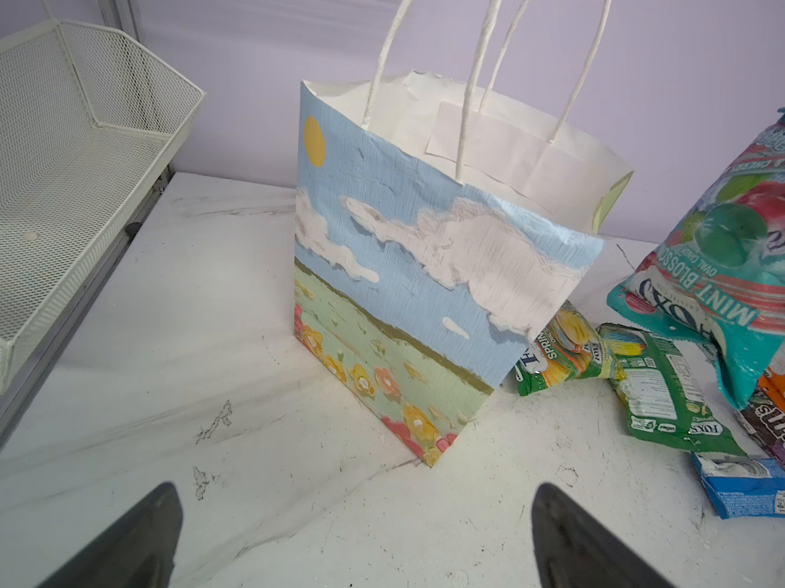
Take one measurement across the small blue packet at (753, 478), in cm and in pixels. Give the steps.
True size ≈ 6.5 cm
Opposite edges: (751, 515), (755, 458)
Size in pixels = √((755 - 751)² + (515 - 458)²) = 57 px
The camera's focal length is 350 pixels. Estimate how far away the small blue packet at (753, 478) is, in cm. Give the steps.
Depth = focal length · true size / size in pixels = 350 · 6.5 / 57 = 39.9 cm
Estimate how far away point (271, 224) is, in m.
0.556
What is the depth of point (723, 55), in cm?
50.4
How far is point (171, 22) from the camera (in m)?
0.493
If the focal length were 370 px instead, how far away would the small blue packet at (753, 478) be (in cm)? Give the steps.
Depth = focal length · true size / size in pixels = 370 · 6.5 / 57 = 42.2 cm
